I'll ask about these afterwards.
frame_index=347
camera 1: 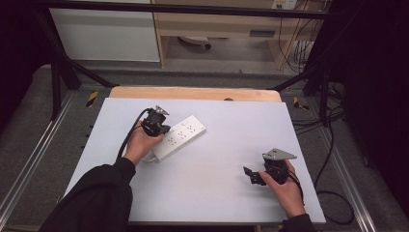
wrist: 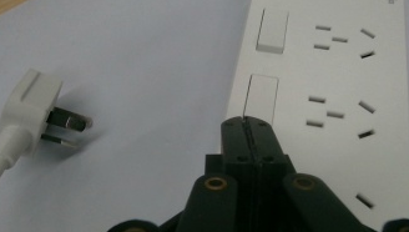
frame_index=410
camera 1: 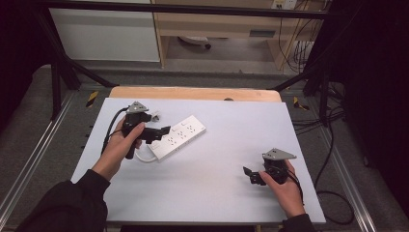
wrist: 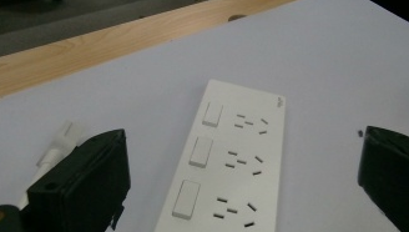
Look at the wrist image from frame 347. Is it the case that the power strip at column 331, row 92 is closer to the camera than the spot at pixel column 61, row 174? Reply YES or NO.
YES
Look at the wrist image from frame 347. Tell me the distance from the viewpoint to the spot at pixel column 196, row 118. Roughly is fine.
16 centimetres
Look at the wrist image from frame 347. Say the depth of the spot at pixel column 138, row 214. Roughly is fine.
14 centimetres
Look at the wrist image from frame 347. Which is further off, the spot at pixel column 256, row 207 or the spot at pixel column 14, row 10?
the spot at pixel column 14, row 10
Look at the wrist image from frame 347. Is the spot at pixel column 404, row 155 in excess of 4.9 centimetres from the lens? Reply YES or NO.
YES
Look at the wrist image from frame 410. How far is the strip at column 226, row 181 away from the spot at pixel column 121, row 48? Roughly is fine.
26 centimetres
